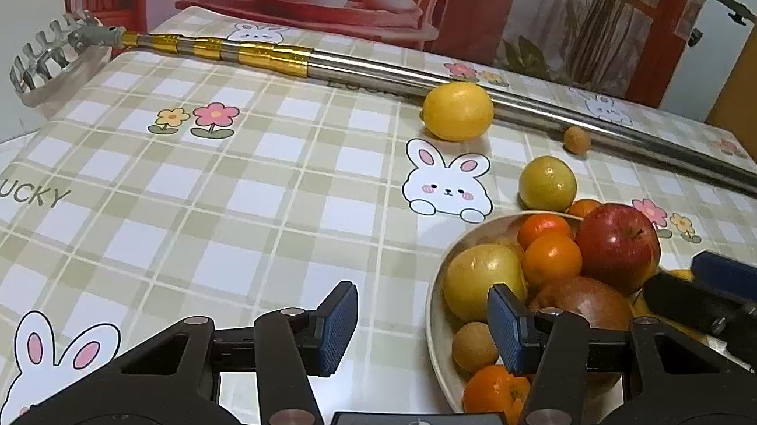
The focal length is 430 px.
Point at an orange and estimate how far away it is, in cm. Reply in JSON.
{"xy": [537, 225], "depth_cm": 27.0}
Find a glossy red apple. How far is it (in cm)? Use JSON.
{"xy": [618, 240], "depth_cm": 23.9}
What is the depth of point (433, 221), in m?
0.302
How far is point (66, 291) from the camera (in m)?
0.186
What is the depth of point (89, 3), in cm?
58.7
